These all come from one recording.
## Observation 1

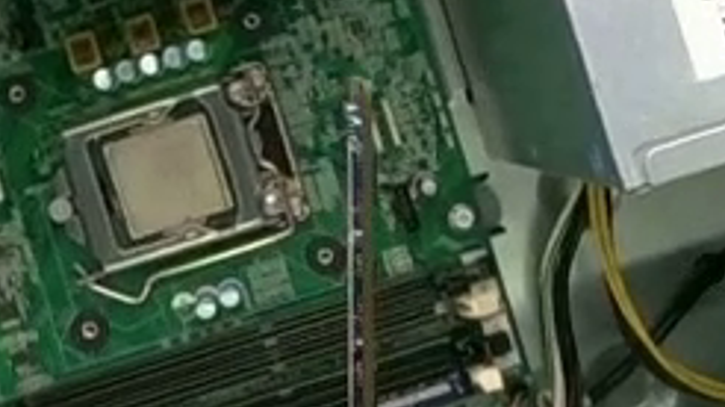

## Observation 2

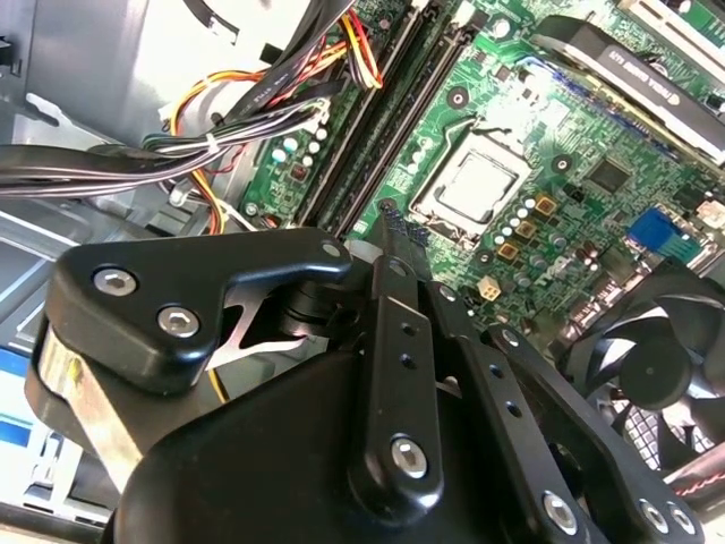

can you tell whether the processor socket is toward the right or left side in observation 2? Right.
